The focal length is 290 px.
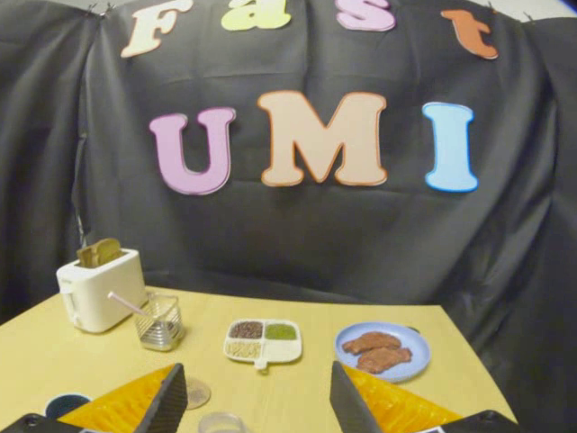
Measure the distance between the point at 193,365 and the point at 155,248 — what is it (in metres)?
0.62

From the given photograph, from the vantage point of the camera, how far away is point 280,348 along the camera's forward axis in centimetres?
48.4

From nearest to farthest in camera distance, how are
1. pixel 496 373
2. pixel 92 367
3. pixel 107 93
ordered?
1. pixel 92 367
2. pixel 496 373
3. pixel 107 93

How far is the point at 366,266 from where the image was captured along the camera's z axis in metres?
0.81

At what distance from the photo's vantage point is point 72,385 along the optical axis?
32.7 cm

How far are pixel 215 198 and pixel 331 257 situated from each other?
0.40 metres

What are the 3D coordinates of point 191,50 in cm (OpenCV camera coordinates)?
(-30.0, -64.7, 79.9)

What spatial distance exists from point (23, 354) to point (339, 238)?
34.58 inches

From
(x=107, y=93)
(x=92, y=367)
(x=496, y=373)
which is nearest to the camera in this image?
(x=92, y=367)

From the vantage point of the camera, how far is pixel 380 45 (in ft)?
2.31

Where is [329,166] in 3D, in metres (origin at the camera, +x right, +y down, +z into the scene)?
(0.110, -0.158, 0.785)

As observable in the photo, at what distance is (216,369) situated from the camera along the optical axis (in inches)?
17.01

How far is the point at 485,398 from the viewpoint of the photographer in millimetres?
319

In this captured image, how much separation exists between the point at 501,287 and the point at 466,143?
1.603 feet

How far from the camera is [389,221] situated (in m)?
0.78

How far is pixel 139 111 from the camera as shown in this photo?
0.87 metres

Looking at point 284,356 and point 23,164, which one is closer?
point 284,356

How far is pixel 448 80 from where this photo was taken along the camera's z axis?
68.4 centimetres

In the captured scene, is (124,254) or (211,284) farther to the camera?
(211,284)

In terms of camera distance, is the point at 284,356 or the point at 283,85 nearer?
the point at 284,356

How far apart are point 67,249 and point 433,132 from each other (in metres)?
1.33

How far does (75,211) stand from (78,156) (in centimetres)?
25.3

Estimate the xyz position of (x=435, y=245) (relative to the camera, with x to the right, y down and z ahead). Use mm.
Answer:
(411, 79, 752)
